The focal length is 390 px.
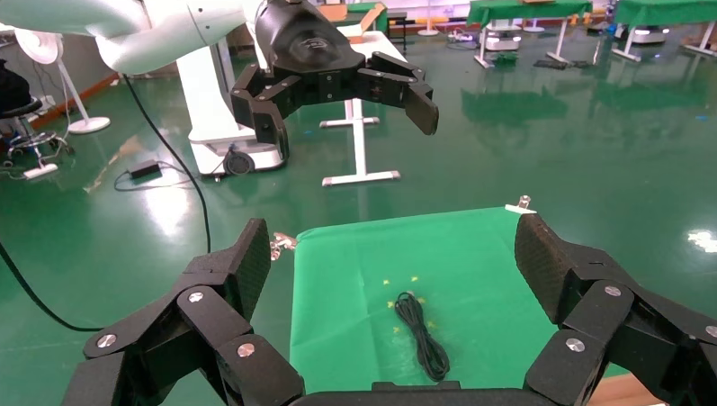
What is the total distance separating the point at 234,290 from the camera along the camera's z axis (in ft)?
0.372

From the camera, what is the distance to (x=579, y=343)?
0.260 ft

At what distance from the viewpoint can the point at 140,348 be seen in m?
0.089

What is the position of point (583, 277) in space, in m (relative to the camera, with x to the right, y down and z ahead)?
(0.061, 0.020, 0.104)

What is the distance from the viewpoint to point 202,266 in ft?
0.381

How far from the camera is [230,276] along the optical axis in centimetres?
11.2

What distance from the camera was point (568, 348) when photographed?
7.8 centimetres

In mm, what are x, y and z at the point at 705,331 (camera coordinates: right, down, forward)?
(78, 29, 85)

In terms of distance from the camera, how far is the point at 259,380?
76 mm

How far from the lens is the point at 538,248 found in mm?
128

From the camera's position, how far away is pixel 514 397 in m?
0.066

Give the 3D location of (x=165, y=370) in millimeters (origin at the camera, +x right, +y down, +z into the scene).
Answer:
(-47, 41, 95)
